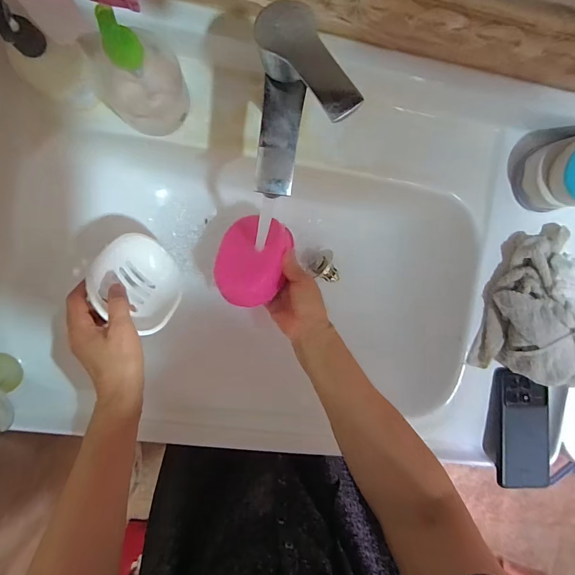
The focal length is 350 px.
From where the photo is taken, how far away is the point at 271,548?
0.433 meters

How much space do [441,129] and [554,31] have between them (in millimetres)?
156

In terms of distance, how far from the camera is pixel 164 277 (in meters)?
0.491

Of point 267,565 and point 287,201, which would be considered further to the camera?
point 287,201

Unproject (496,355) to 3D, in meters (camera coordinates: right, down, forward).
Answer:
(0.302, 0.098, 0.509)

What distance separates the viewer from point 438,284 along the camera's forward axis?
1.691 ft

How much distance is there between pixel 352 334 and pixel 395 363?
0.082 m

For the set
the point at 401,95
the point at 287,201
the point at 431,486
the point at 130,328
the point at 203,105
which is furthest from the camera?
the point at 287,201

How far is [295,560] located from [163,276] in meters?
0.389

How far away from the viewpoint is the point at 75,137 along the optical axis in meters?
0.450

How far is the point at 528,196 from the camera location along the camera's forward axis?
0.474 meters

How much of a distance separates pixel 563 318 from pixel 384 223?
0.263 meters

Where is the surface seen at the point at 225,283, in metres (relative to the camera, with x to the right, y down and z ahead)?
(-0.084, -0.005, 0.478)

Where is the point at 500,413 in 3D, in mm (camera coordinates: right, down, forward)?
(305, 180, 504)

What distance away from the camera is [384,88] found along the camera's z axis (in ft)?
1.653

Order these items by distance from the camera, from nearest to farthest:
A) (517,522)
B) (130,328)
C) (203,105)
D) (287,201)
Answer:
(130,328)
(203,105)
(287,201)
(517,522)

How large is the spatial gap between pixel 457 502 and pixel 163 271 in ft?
1.403

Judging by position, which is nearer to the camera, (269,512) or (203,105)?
(203,105)

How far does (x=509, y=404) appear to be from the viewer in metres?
0.502

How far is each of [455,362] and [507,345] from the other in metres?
0.072

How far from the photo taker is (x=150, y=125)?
1.334ft

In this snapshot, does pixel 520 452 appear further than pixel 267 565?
Yes

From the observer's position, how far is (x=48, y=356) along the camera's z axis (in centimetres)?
45.6
